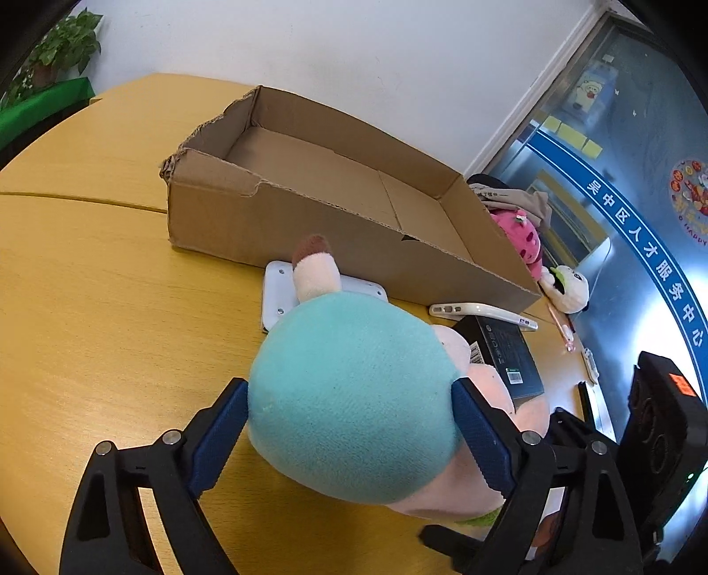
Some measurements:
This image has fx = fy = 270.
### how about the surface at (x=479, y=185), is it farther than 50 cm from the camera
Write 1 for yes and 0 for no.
1

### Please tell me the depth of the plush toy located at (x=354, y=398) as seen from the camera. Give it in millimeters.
The plush toy located at (x=354, y=398) sits about 88 mm away.

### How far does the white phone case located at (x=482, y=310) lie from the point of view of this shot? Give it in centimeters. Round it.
Close to 23 cm.

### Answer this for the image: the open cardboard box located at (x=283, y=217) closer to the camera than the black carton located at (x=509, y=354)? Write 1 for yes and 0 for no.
1

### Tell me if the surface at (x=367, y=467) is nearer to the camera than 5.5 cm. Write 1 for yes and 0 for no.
0

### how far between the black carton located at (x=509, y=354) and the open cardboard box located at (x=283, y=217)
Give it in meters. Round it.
Estimated: 0.25 m.

